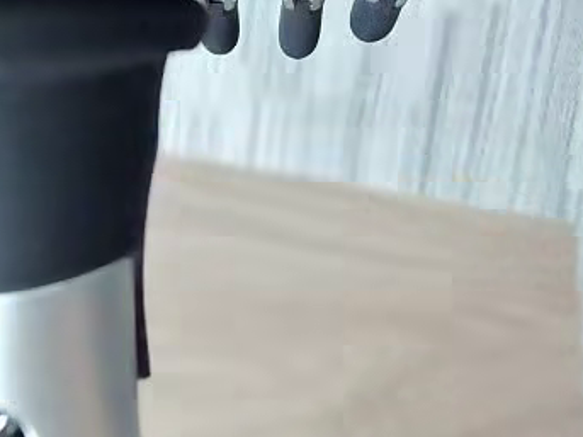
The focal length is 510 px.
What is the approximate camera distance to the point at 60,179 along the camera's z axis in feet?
0.176

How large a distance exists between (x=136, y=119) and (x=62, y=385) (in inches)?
1.34

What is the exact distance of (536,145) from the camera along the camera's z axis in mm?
687

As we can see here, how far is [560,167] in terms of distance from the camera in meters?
0.673

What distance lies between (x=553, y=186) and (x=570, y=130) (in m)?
0.070

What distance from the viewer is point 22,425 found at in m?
0.061

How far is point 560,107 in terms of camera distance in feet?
2.198

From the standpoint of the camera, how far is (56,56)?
1.85 inches

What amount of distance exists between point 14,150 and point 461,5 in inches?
30.09

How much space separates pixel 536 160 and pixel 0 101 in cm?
72.5

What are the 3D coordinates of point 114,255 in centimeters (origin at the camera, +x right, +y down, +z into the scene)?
(-2.2, 0.5, 6.3)

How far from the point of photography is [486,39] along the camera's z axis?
70.3 cm

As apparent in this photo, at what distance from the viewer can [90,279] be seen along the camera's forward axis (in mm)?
61

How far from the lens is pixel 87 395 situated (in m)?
0.064

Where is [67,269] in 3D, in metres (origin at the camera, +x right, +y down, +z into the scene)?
(-0.026, 0.006, 0.058)

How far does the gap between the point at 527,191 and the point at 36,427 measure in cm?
71.6

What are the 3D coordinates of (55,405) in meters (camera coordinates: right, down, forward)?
(-0.029, 0.023, 0.062)
